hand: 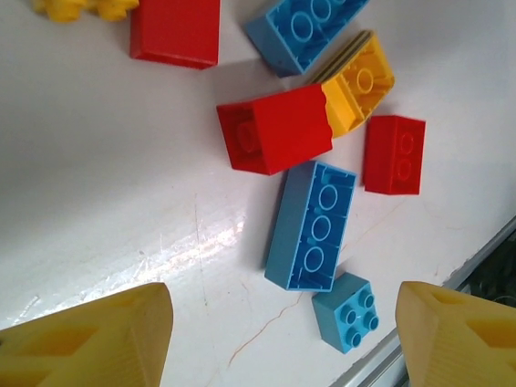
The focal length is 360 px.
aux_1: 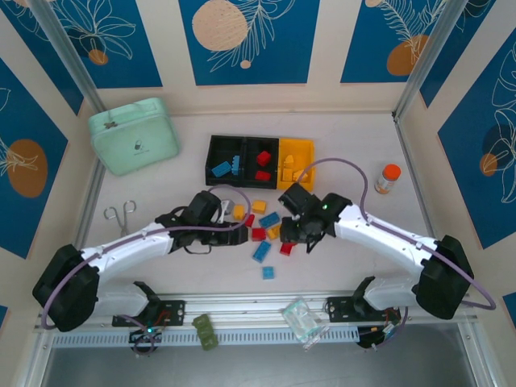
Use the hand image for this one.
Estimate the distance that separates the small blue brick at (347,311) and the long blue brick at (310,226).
6cm
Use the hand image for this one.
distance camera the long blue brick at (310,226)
18cm
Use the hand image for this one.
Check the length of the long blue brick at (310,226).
6cm
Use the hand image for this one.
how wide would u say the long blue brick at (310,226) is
4cm
